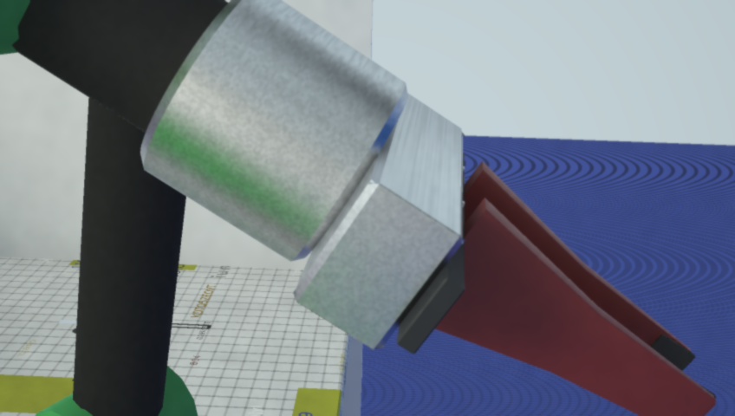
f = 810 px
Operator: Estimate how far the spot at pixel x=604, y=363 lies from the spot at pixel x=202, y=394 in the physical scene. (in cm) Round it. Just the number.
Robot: 55
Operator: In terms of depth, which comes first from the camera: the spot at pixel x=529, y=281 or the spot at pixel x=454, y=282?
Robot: spot at pixel x=454, y=282
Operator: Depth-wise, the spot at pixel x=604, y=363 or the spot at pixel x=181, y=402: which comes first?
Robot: spot at pixel x=604, y=363
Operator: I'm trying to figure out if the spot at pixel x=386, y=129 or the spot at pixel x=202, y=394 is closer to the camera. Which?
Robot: spot at pixel x=386, y=129
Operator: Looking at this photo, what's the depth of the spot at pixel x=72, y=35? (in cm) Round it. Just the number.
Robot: 23
